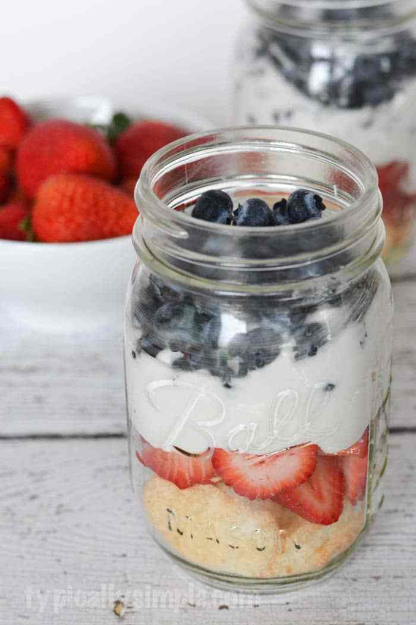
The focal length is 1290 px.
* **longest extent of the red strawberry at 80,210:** 4.3 cm
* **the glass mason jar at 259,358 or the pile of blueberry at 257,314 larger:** The glass mason jar
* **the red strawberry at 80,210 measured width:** 2.7 cm
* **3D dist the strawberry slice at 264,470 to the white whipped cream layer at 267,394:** 2.6 cm
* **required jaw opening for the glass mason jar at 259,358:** 8.0 cm
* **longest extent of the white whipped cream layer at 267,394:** 7.8 cm
